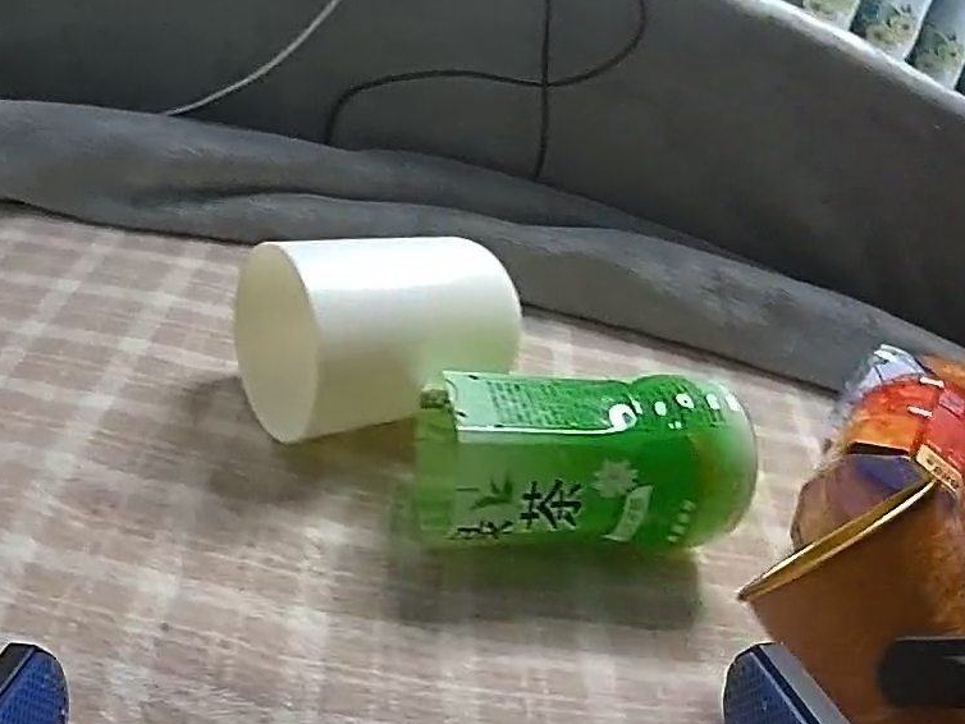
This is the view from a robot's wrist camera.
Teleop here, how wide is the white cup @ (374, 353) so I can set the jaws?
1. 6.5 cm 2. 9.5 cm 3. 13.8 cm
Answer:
1
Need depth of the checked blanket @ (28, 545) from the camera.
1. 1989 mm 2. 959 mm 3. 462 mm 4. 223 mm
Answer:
4
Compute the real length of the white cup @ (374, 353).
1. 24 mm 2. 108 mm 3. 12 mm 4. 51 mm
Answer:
2
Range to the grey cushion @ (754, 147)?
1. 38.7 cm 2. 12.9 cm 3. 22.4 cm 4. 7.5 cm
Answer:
1
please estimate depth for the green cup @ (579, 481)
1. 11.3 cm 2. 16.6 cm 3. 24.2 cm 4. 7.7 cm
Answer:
3
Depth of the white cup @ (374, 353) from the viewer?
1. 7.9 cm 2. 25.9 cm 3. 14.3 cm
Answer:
2
